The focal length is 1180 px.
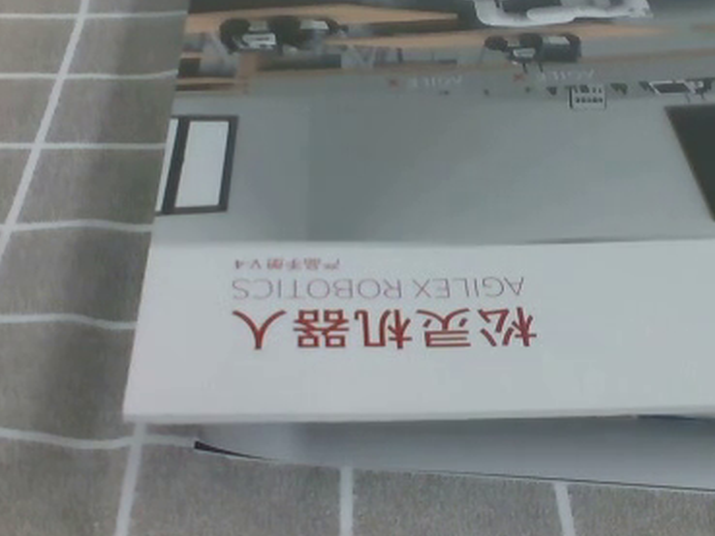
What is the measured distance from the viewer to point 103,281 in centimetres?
31.5

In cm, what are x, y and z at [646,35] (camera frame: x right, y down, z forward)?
(8.4, -6.8, 34.2)

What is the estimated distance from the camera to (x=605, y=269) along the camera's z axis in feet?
0.871

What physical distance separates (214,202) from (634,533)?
126 mm

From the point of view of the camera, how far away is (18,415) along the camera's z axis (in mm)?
283

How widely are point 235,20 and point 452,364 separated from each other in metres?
0.158

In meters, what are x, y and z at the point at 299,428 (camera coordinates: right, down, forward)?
(-0.013, 0.036, 0.265)

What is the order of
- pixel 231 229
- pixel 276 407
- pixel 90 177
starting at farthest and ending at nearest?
pixel 90 177 → pixel 231 229 → pixel 276 407

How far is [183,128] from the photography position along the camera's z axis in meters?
0.316

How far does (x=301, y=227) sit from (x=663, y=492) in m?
0.103

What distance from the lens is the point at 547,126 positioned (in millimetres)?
309

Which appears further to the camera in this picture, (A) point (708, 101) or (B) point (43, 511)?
(A) point (708, 101)

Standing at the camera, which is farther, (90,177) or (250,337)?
(90,177)

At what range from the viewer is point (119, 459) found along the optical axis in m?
0.270

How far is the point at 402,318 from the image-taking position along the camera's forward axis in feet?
0.850

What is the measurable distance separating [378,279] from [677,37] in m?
0.133

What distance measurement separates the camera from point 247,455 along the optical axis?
10.49 inches

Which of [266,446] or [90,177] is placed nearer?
[266,446]

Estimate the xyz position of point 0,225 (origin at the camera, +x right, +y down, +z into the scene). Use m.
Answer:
(-0.099, -0.012, 0.333)

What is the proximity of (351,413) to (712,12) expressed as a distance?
7.33 inches

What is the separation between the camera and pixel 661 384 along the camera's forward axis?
0.791 ft

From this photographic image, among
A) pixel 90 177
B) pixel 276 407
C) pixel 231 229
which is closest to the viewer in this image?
pixel 276 407

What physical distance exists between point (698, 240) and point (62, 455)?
154 mm
